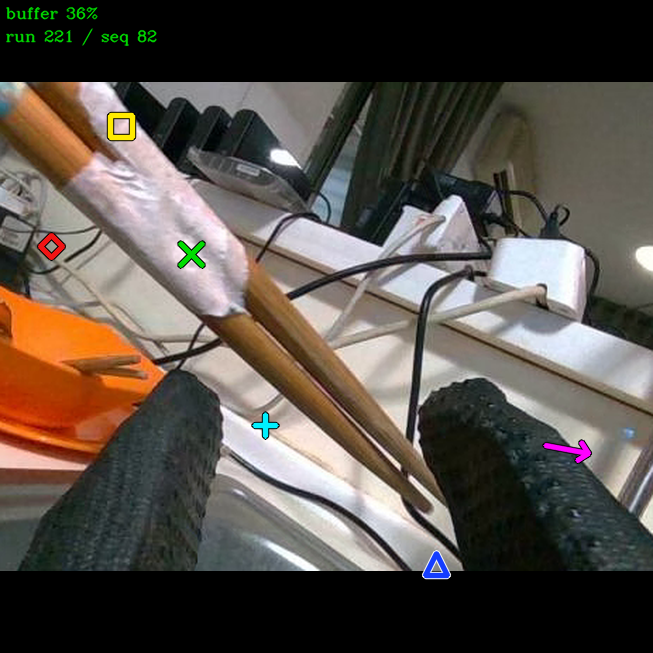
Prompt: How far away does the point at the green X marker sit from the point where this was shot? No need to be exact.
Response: 0.09 meters

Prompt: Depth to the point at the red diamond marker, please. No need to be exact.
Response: 0.74 meters

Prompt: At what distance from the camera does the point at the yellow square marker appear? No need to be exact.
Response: 0.08 meters

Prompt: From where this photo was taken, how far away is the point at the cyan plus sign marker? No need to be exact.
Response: 0.56 meters

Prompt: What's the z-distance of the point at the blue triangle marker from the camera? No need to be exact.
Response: 0.45 meters

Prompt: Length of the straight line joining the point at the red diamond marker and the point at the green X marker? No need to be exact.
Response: 0.75 meters

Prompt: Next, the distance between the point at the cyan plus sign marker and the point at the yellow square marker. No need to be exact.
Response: 0.50 meters

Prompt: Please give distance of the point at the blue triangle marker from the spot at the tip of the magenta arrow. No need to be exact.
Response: 0.15 meters

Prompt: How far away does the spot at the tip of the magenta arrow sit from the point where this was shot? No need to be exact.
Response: 0.44 meters

